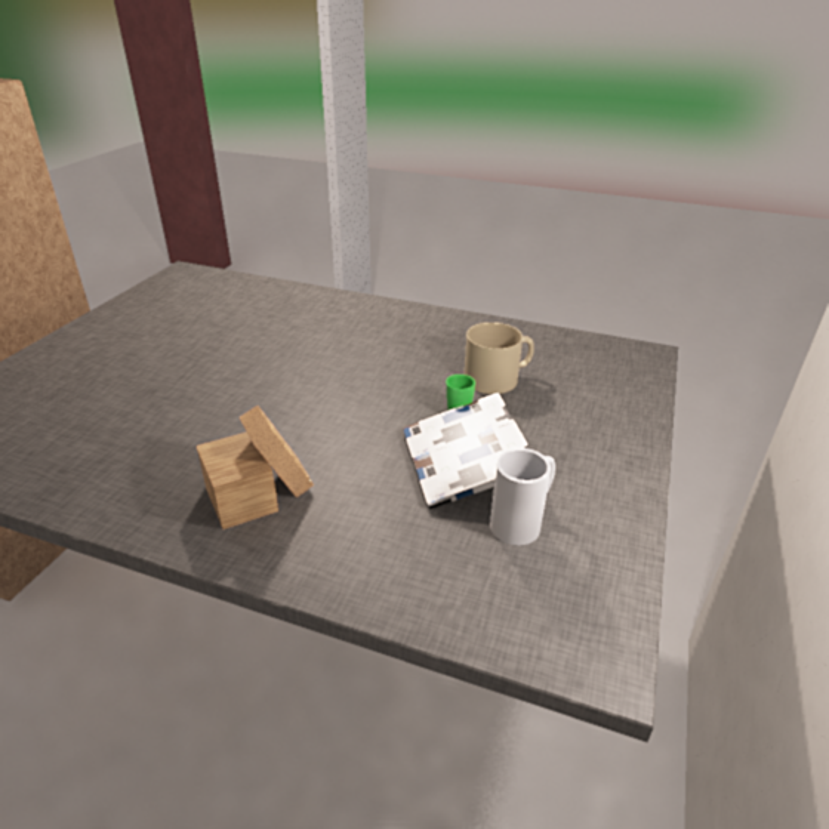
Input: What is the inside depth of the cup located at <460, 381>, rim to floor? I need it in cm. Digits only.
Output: 6.1
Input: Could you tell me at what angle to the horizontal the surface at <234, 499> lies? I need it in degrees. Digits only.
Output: 90
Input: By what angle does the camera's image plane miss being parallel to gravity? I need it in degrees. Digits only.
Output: 35
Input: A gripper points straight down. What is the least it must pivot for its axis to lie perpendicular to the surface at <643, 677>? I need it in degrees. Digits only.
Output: 0
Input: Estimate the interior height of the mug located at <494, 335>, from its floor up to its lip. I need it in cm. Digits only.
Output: 8.2
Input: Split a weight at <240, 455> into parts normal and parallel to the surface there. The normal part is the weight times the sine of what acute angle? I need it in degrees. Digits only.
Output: 90
